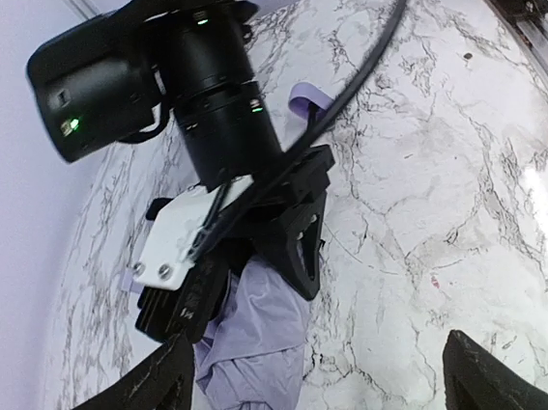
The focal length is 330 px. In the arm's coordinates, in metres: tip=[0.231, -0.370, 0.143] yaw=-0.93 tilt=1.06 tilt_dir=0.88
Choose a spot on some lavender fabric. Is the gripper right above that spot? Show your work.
Lavender fabric: pixel (248, 354)
Going straight down, the gripper lands at: (396, 361)
Error right in the image ≈ -0.071 m
Error up in the image ≈ 0.005 m
Image right, in the arm's axes = (cos(yaw), sin(yaw)) = (cos(-0.93), sin(-0.93)) = (0.598, -0.802)
Image up, in the arm's axes = (-sin(yaw), cos(yaw)) = (0.802, 0.598)
Move = error right × image right + error up × image up = -0.071 × (0.598, -0.802) + 0.005 × (0.802, 0.598) = (-0.038, 0.060) m
Goal = tip + move = (0.231, -0.370) + (-0.038, 0.060) = (0.193, -0.310) m
Distance to move = √((-0.038)² + 0.060²) = 0.071 m
Lined up (within 0.02 m)? 0.071 ≥ 0.02, so no
